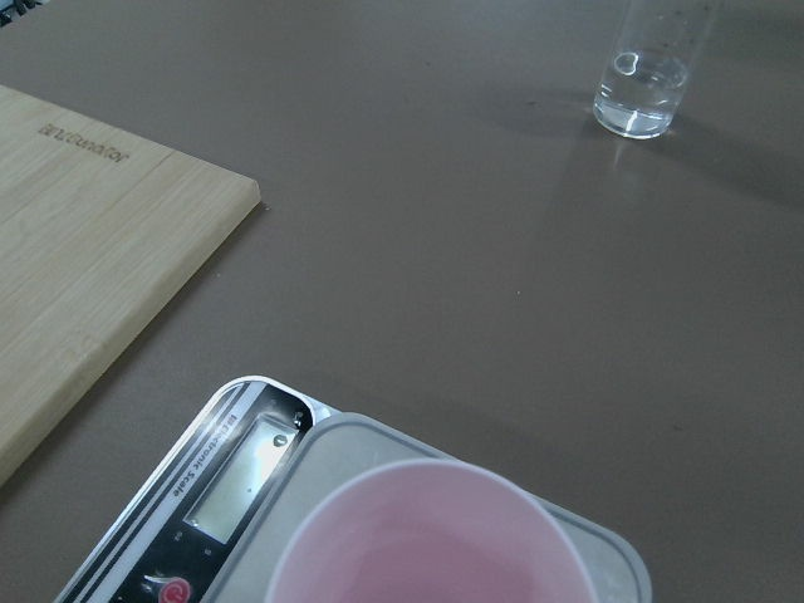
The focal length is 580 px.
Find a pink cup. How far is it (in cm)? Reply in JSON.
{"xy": [425, 530], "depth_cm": 17.3}
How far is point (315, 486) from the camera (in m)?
0.232
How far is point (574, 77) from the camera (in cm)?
48.9
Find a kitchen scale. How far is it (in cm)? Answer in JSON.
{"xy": [202, 534], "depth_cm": 23.3}
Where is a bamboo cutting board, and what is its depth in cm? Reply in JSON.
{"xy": [113, 214], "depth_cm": 34.5}
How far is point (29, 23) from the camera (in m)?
0.501
